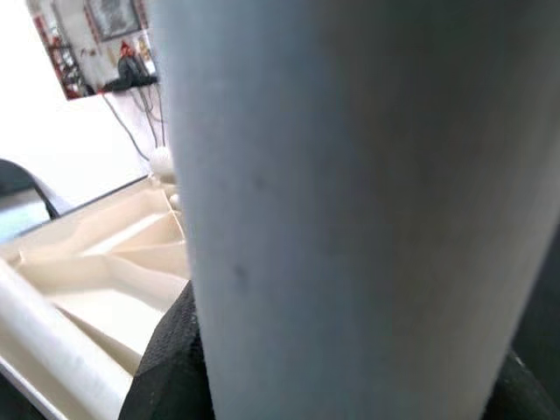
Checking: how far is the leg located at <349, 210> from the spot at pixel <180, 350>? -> 4.0 centimetres.
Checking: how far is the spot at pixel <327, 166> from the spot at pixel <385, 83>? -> 1.3 centimetres.
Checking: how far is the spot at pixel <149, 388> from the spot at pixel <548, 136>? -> 7.2 centimetres.
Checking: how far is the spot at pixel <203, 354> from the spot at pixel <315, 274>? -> 2.8 centimetres.
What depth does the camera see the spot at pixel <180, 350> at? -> 6.3 centimetres.
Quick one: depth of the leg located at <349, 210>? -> 4.9 centimetres.
